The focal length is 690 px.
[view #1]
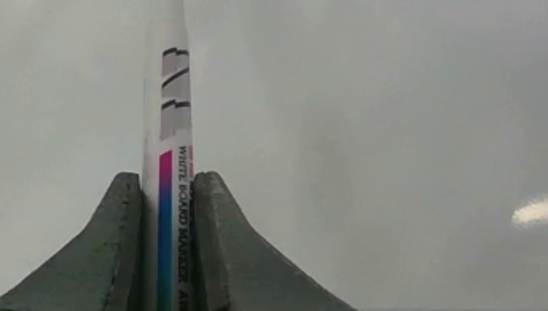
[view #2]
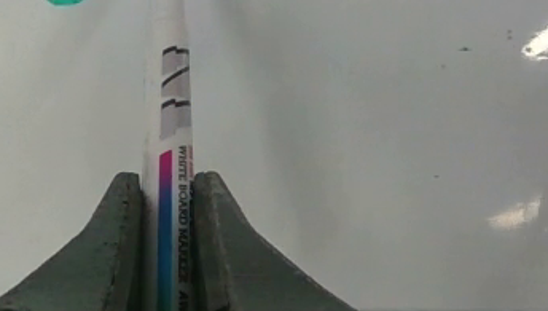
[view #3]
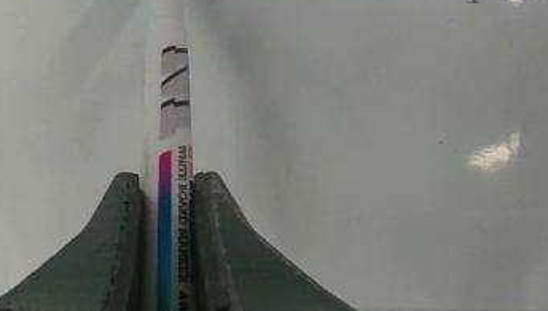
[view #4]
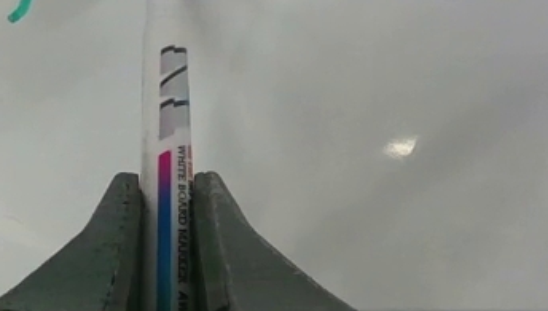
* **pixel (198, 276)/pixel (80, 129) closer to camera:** Pixel (198, 276)
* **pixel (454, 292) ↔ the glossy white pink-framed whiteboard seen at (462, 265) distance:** 13 mm
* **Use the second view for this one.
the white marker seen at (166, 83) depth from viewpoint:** 140 mm
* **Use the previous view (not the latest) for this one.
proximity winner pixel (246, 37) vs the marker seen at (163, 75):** The marker seen at (163, 75)
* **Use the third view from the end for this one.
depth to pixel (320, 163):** 229 mm
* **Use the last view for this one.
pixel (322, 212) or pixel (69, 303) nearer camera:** Pixel (69, 303)
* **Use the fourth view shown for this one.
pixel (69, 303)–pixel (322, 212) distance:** 149 mm
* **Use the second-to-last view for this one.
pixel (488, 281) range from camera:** 230 mm
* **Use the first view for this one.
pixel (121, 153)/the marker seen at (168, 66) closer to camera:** The marker seen at (168, 66)
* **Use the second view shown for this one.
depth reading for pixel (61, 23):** 214 mm
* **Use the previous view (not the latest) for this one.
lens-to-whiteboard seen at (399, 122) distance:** 199 mm
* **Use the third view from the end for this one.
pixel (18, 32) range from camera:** 218 mm
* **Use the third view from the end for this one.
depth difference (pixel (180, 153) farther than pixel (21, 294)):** 47 mm
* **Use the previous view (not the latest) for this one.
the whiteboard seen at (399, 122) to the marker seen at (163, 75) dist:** 81 mm
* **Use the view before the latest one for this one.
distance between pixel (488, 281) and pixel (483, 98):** 67 mm
